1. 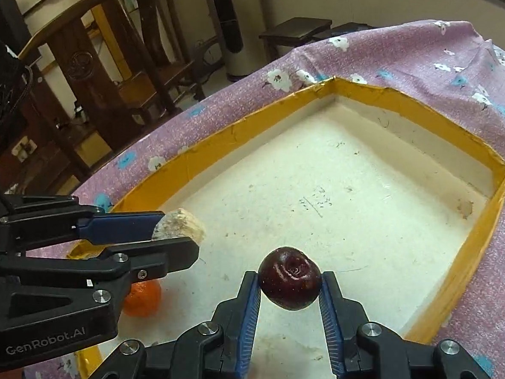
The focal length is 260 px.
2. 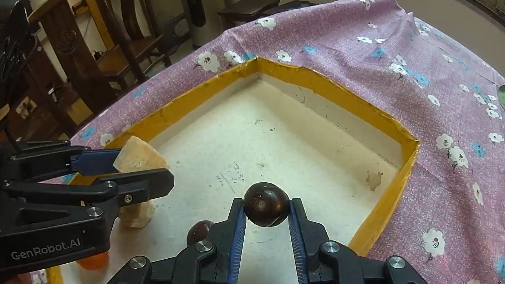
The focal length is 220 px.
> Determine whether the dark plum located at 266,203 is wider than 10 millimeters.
Yes.
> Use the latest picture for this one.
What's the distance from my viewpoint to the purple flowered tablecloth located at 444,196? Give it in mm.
145 millimeters or so.
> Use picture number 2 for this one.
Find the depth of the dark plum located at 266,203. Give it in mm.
About 108 millimeters from the camera.
